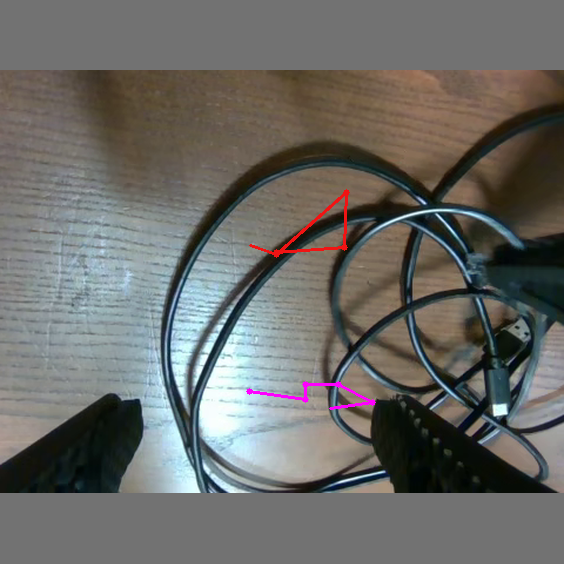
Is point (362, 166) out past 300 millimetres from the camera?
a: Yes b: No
b: No
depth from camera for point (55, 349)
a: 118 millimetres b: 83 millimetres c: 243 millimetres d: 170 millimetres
d: 170 millimetres
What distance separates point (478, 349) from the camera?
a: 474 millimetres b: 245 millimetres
b: 245 millimetres
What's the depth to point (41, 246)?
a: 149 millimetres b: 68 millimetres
a: 149 millimetres
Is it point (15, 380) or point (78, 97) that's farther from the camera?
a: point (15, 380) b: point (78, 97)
a: point (15, 380)
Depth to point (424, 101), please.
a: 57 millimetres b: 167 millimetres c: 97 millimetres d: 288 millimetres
b: 167 millimetres
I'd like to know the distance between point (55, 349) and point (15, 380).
26 millimetres
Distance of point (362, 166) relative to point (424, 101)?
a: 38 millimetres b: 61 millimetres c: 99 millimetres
a: 38 millimetres
